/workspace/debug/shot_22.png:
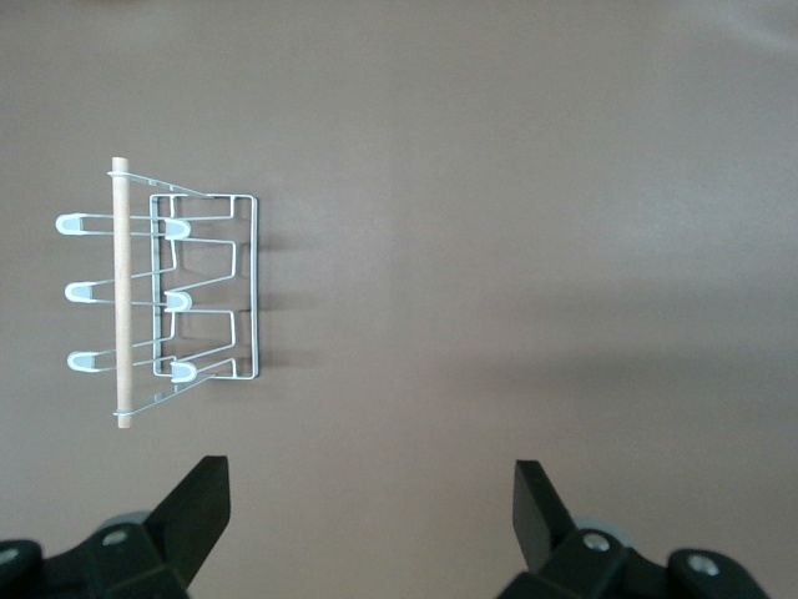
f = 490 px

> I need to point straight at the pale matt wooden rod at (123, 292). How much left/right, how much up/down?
9.8 in left and 1.9 in up
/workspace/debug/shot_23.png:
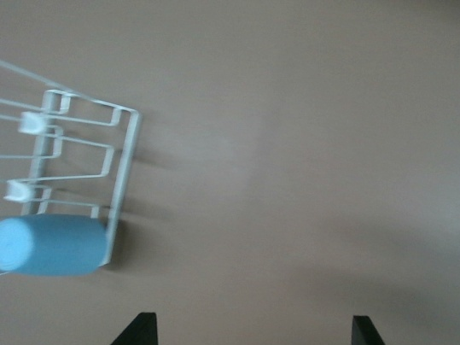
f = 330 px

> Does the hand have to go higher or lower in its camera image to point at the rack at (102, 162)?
up
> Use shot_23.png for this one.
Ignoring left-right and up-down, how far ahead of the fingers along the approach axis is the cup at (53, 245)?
7.1 in
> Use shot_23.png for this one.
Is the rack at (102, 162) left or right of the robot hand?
left
